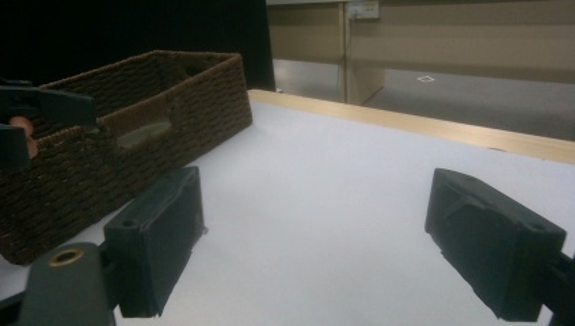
Operator: Is the surface at <490, 35> nearer to the camera than the basket at <136, 143>, or the other way round? Tell me briefly.
Robot: The basket at <136, 143>, it seems.
Operator: How far is the surface at <355, 55> from me, looking through this camera in m? Tell me briefly.
Robot: Roughly 1.79 metres.
Operator: How far does the basket at <136, 143> sit from the surface at <423, 275> in m? Tell me briefly.
Robot: Looks like 0.37 metres.
Operator: From this vantage point, how far off is the surface at <547, 74> in m? Answer in a sentence.
Robot: It's roughly 1.30 metres from the lens.
Operator: Measure the surface at <255, 205> to the surface at <490, 35>, straight line. Use m. Tell me briefly.
Robot: Straight line: 1.53 metres.
Operator: Is the gap between the camera and the surface at <255, 205> smaller than 0.6 metres?
Robot: Yes.
Operator: Could you estimate how far the surface at <288, 79> is from the camera in m? Answer in a sentence.
Robot: That's 2.74 metres.
Operator: Find the distance between the surface at <423, 275> and the camera. Use m. Tell me briefly.
Robot: Approximately 0.25 metres.
